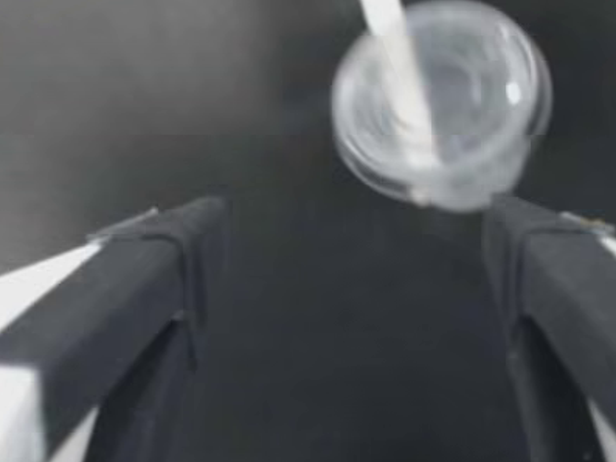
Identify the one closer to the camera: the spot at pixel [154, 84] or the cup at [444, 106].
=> the cup at [444, 106]
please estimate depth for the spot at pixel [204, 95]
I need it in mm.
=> 269 mm
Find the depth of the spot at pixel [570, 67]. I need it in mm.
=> 235 mm
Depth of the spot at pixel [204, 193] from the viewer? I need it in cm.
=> 25.4 cm
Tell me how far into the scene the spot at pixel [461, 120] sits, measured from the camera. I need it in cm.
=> 23.5 cm
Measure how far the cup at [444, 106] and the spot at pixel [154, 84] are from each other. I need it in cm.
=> 8.6 cm
